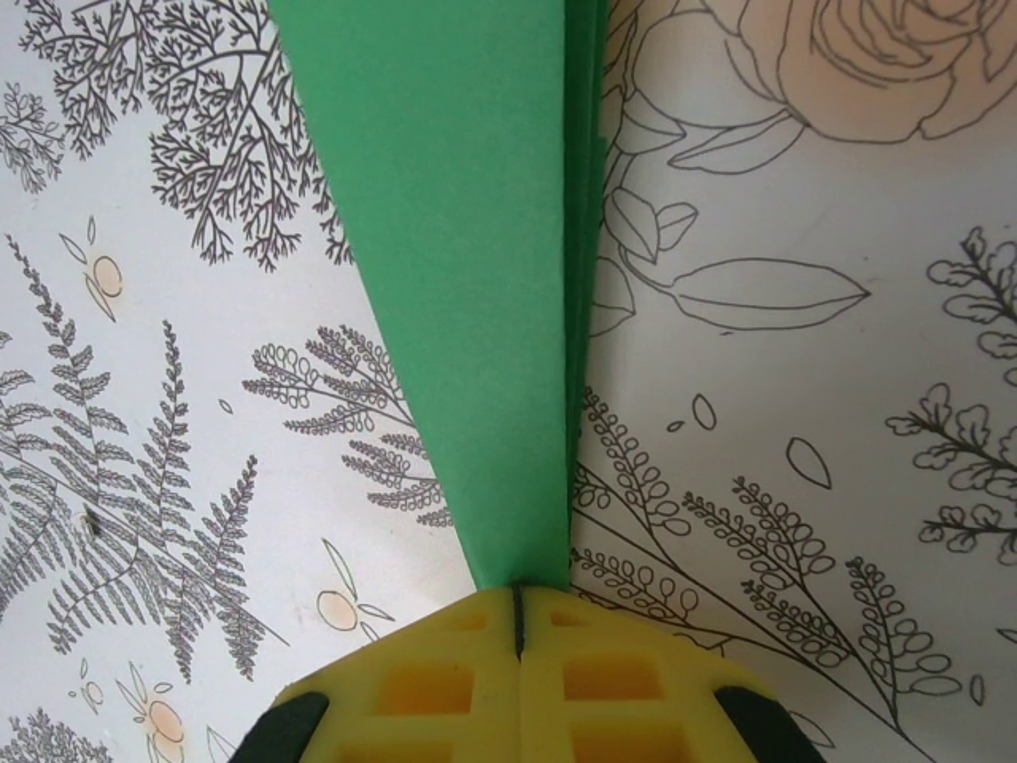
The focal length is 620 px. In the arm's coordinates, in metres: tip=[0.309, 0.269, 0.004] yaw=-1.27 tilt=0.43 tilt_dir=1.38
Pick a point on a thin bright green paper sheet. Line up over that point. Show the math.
Thin bright green paper sheet: at (442, 104)
Where the gripper would land: (522, 614)
Error right in the picture: about -0.006 m
Error up in the picture: about 0.071 m
Picture right, in the arm's axes = (cos(yaw), sin(yaw)) = (cos(-1.27), sin(-1.27)) = (0.296, -0.955)
Picture up, in the arm's axes = (-sin(yaw), cos(yaw)) = (0.955, 0.296)
Move = error right * picture right + error up * picture up = -0.006 * (0.296, -0.955) + 0.071 * (0.955, 0.296) = (0.066, 0.027) m
Goal = tip + move = (0.309, 0.269) + (0.066, 0.027) = (0.375, 0.296) m
Distance to move = sqrt(0.066^2 + 0.027^2) = 0.071 m
Lined up to begin with (within 0.02 m)? 0.071 >= 0.02, so no
